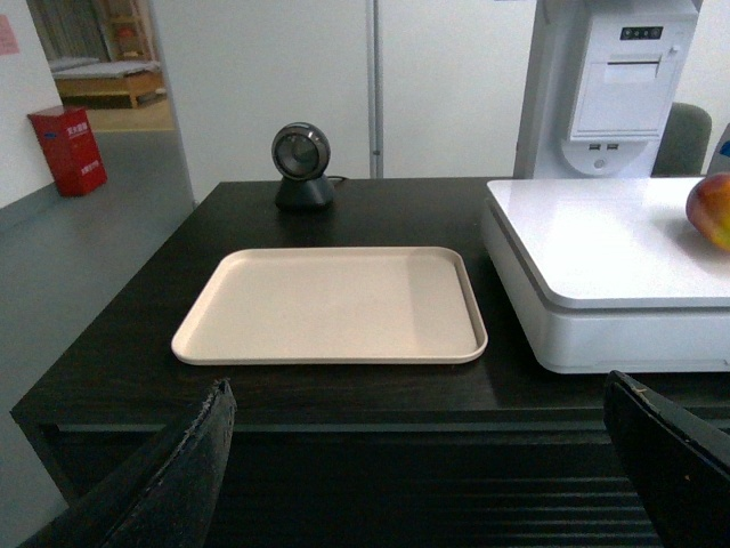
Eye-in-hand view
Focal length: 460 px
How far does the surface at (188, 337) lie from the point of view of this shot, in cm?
It's roughly 45.6 cm from the lens.
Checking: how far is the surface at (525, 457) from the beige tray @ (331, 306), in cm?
It's about 24.4 cm.
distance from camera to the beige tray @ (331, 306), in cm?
The beige tray @ (331, 306) sits about 50.1 cm away.
